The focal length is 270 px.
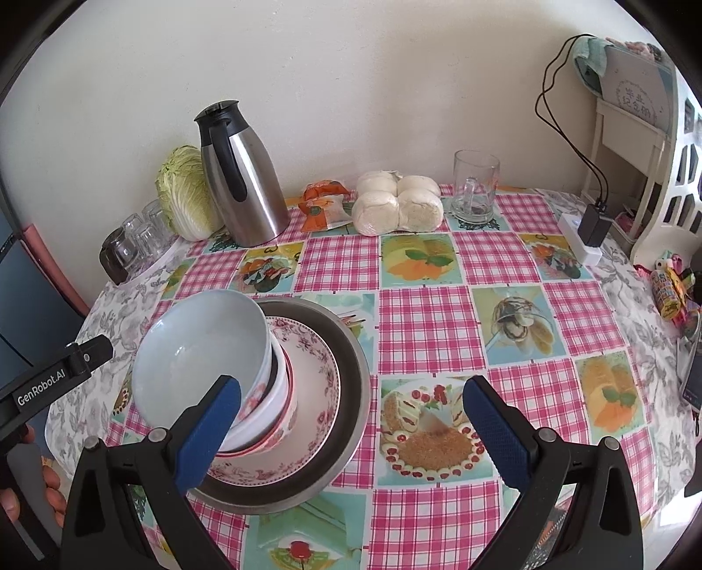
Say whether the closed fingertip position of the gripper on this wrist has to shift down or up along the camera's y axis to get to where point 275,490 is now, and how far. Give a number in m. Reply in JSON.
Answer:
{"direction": "down", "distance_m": 0.113}

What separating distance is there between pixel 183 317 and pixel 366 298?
234 millimetres

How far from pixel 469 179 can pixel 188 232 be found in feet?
1.78

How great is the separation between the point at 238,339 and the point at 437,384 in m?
0.20

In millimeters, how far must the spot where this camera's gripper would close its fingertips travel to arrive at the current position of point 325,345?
127

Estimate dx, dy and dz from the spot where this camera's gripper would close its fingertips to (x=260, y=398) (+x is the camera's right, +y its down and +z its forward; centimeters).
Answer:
(-5.5, 2.3, 2.2)

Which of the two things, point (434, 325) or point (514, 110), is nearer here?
point (434, 325)

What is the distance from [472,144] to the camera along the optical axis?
48.4 centimetres

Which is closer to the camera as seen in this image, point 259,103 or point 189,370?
point 189,370

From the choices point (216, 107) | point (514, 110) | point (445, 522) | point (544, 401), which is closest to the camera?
point (445, 522)

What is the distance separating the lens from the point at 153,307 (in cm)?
42.7

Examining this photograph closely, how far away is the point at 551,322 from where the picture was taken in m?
0.28

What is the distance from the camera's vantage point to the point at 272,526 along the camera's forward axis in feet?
0.61

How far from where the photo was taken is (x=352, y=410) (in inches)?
8.26

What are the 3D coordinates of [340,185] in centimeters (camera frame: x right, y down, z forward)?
(-1.8, -23.5, 50.8)

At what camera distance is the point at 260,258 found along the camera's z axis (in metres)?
0.46

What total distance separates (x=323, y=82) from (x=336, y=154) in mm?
172

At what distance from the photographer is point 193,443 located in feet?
0.21

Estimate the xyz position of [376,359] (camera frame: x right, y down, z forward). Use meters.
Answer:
(0.030, 0.066, 0.300)

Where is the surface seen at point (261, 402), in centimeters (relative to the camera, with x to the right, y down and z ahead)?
(-5.4, 6.2, 15.2)

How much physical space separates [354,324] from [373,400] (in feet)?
0.33

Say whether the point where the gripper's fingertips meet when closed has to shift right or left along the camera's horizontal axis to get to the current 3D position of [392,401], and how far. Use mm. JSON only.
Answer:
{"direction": "right", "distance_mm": 44}

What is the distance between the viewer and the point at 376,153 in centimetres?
53.0

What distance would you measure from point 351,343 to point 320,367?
4.0cm

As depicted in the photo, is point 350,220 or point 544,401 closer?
point 544,401

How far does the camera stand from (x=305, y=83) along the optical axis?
0.41 m

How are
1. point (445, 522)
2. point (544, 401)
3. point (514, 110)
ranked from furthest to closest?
point (514, 110), point (544, 401), point (445, 522)
